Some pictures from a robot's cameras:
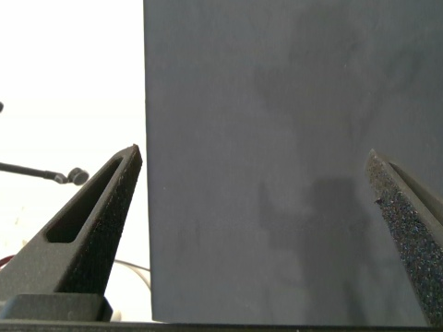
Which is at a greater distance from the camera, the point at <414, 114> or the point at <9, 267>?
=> The point at <414, 114>.
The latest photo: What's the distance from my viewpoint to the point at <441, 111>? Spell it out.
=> Thirty-two centimetres.
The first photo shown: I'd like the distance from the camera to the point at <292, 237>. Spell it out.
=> Thirty-eight centimetres.
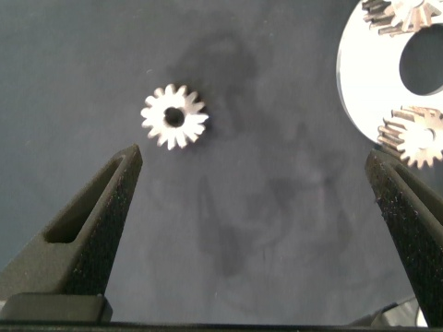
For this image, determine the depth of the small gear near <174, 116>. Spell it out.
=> Twenty-one centimetres.
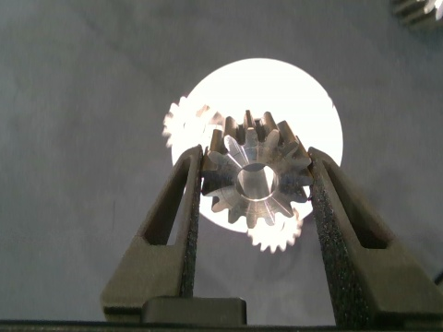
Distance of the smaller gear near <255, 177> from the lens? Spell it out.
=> Eleven centimetres.
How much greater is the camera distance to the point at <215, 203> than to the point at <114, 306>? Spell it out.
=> Five centimetres.
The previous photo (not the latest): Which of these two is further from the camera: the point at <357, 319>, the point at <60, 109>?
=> The point at <357, 319>.
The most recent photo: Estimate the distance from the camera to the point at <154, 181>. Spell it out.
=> Twenty-five centimetres.
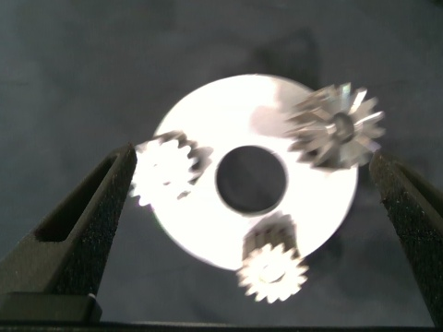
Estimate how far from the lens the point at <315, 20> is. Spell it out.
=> Eighteen centimetres.
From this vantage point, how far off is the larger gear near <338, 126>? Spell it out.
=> Fifteen centimetres.
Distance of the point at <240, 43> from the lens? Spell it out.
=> Eighteen centimetres.
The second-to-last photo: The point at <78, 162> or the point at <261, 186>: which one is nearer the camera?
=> The point at <261, 186>.
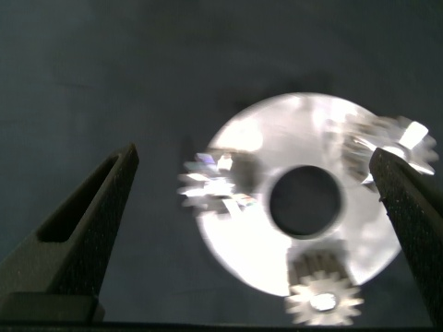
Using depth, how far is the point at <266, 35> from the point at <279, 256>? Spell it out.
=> Fourteen centimetres.
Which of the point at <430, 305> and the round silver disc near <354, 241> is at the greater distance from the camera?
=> The round silver disc near <354, 241>.
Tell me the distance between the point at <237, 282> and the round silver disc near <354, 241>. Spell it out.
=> Nine centimetres.
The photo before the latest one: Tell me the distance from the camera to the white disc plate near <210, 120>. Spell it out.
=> Nineteen centimetres.
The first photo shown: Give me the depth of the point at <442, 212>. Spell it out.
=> Nine centimetres.
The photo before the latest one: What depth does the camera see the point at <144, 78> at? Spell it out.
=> Nineteen centimetres.
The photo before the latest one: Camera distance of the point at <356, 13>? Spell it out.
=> Eighteen centimetres.
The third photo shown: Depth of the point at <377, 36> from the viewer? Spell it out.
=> Twenty-four centimetres.
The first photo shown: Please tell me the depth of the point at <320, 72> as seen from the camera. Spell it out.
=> Thirty-seven centimetres.
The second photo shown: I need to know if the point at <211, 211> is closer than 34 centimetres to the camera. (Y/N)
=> Y.
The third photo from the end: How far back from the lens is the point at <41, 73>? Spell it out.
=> Twenty-three centimetres.
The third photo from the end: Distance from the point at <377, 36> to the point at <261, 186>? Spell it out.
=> Twenty centimetres.
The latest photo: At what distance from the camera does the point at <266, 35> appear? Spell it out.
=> Eighteen centimetres.
